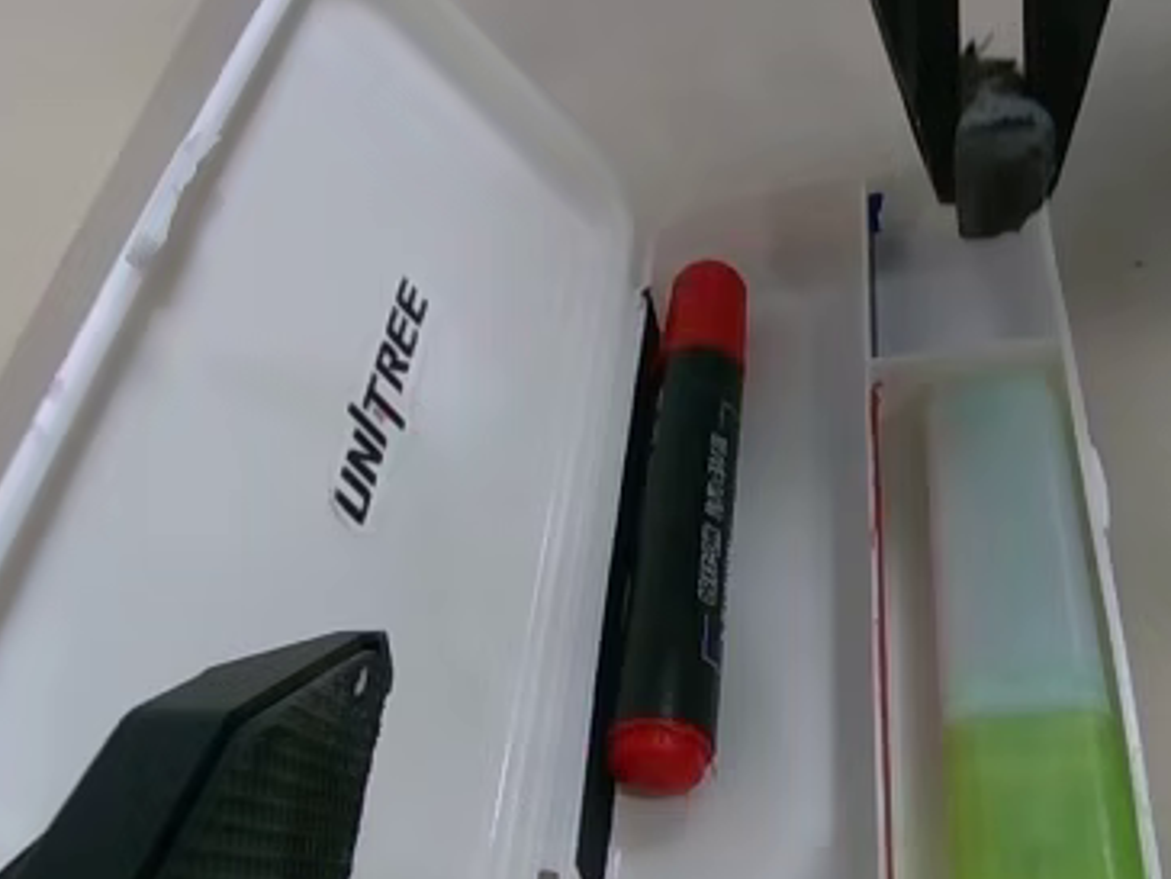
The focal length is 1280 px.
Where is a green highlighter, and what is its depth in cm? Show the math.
Position in the image: (1040, 812)
Edge pixels: (941, 674), (1105, 665)
Size in the image = √((1105 − 941)² + (674 − 665)²) = 164 px
Real size ≈ 2.7 cm
Depth = focal length × real size ÷ size in the image = 1280 × 2.7 ÷ 164 = 21.1 cm
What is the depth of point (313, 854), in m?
0.085
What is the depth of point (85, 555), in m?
0.146
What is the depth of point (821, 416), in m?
0.263
